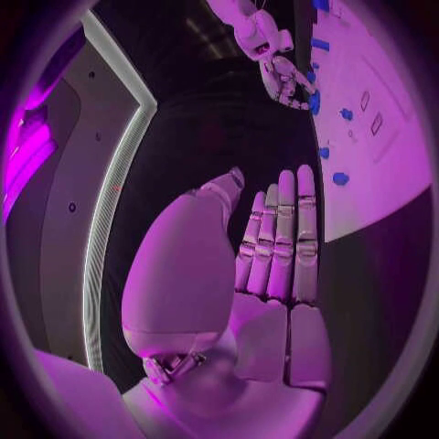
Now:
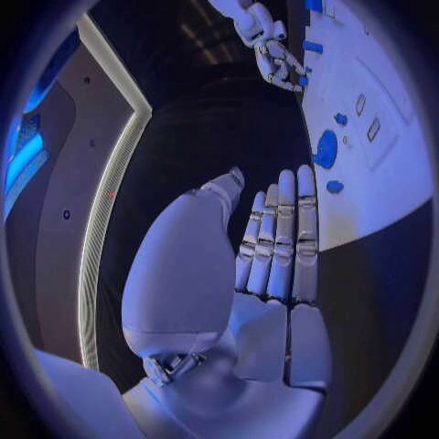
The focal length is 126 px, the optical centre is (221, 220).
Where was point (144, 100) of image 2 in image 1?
[150, 94]
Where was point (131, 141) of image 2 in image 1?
[136, 135]
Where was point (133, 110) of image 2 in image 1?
[138, 104]
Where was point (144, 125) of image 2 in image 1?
[149, 119]
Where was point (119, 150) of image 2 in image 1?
[124, 144]
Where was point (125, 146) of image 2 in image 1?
[131, 140]
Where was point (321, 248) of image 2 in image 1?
[327, 239]
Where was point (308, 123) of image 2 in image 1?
[315, 118]
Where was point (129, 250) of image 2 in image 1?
[134, 242]
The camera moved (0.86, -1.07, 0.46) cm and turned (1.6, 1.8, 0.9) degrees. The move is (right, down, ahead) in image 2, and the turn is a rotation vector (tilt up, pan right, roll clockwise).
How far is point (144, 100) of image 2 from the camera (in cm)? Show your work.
Match in image 1: (150, 94)
Lens distortion: too large to triangulate
Depth by eye ≈ 111.5 cm
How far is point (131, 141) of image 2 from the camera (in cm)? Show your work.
Match in image 1: (136, 135)
Lens distortion: too large to triangulate
Depth by eye ≈ 103.6 cm
